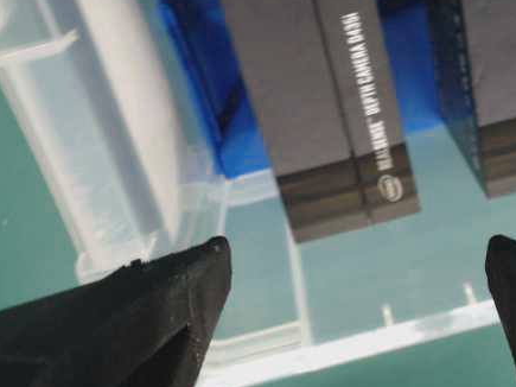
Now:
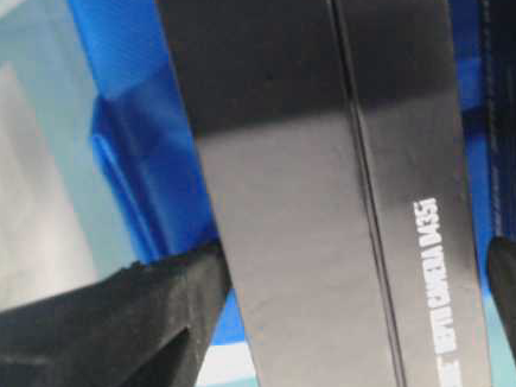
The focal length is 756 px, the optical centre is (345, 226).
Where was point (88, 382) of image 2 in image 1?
on the gripper
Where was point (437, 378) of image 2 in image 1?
[368, 132]
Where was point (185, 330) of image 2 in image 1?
on the gripper
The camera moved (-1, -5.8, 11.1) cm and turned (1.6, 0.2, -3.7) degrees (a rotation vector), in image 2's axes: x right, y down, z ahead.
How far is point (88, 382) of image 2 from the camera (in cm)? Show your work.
In image 1: it moves with the camera, so can't triangulate
Estimated depth ≈ 10.2 cm
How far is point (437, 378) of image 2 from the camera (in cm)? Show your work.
In image 1: (368, 132)
Lens distortion: small
With the camera's turn undone = (368, 132) rotated by (-1.6, -0.2, 3.7) degrees = (371, 155)
Shift in y = 155 - 378 = -223 px
Pixels from centre = 155 - 226 = -71 px
Depth = (focal length · move down - pixels from centre · move ahead) / shift = (756 · (-5.8) - (-71) · 11.1) / (-223) = (-4384.8 - (-788.1)) / (-223) = -3596.7 / (-223) = 16.1 cm
